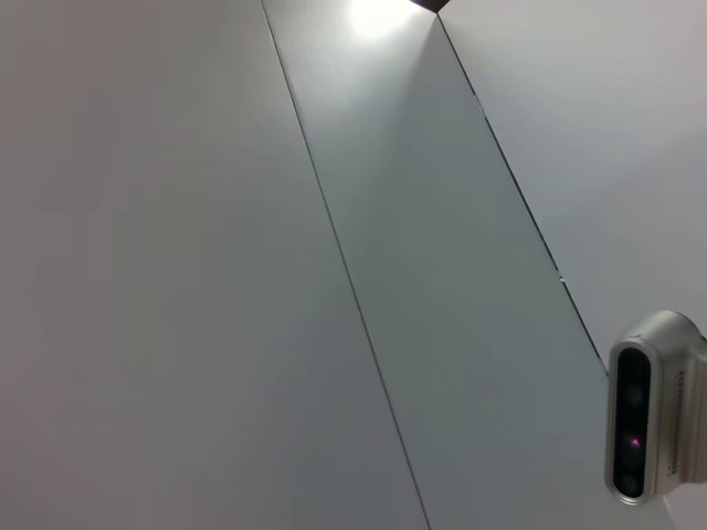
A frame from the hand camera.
Q1. depth from camera for the spot at x=410, y=70
A: 178.1cm
B: 88.2cm
C: 43.7cm
A1. B

Q2. What's the camera's distance to the spot at x=516, y=136?
A: 914.0cm
B: 192.7cm
C: 88.5cm
D: 419.7cm
A2. C

Q3. how far away is the spot at x=363, y=87 from the camera in this shot
A: 79.0cm
B: 54.7cm
A3. A

Q4. Work out how far the spot at x=315, y=226 is from the camera's viewpoint.
A: 37.5cm
B: 22.5cm
C: 62.5cm
D: 13.5cm
A4. C

Q5. Estimate depth: the spot at x=246, y=155.
A: 117.6cm
B: 61.4cm
C: 225.3cm
A5. B

